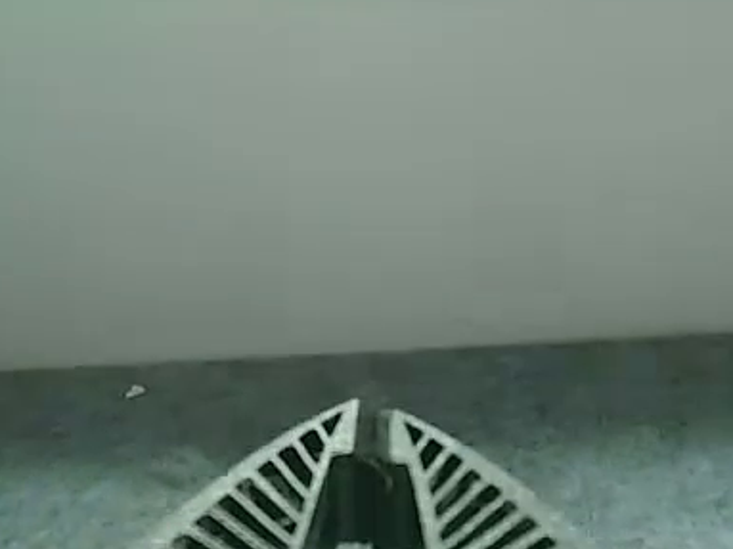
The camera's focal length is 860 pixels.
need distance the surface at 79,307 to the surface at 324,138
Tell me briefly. 6.8 in or so.
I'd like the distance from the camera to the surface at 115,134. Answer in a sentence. The surface at 115,134 sits about 17.3 in away.
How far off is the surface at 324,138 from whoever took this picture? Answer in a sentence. I'd estimate 16.9 in.
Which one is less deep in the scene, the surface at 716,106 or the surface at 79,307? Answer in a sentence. The surface at 716,106 is the nearer one.
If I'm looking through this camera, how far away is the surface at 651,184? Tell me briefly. 16.8 in, roughly.
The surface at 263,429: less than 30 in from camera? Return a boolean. true
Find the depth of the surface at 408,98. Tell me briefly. Roughly 16.4 in.
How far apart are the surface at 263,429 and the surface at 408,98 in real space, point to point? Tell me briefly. approx 7.0 in
